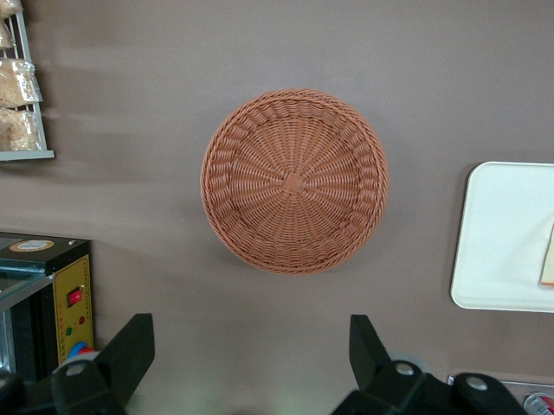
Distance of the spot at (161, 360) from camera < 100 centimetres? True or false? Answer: True.
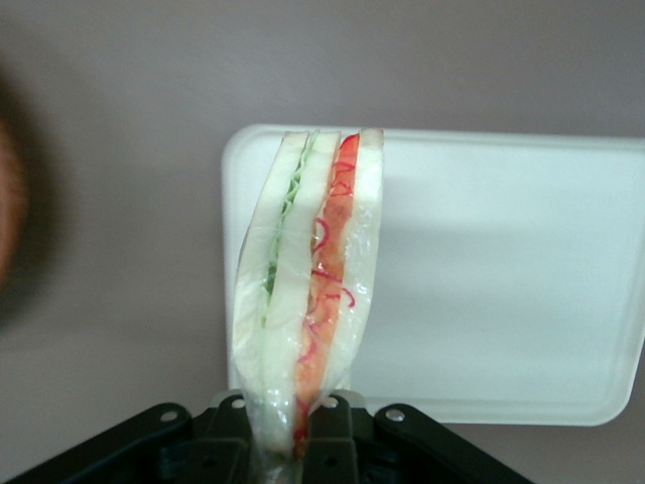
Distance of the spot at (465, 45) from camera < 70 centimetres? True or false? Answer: True.
